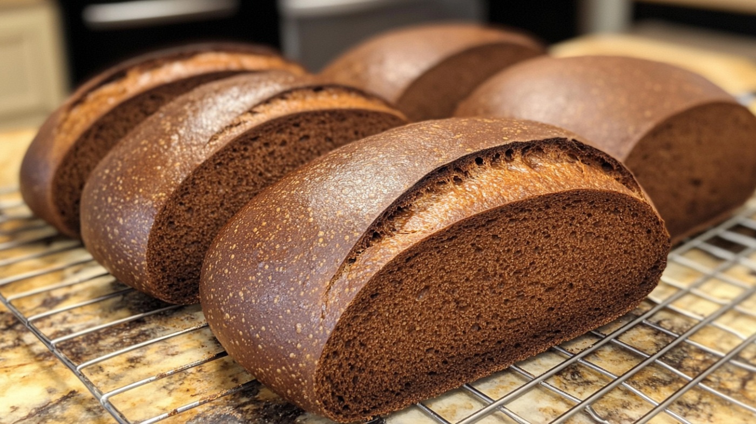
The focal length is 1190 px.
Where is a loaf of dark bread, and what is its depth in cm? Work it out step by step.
Pixel: (210, 170)
Endpoints: (90, 250), (346, 87)
Span in pixels = sqrt((346 - 90)**2 + (250 - 87)**2) = 303 px
True span ~ 18.0 cm
Depth = focal length * true span / span in pixels = 1190 * 18.0 / 303 = 70.7 cm
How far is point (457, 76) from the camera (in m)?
0.927
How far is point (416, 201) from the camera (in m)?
0.616
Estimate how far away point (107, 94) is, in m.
0.803
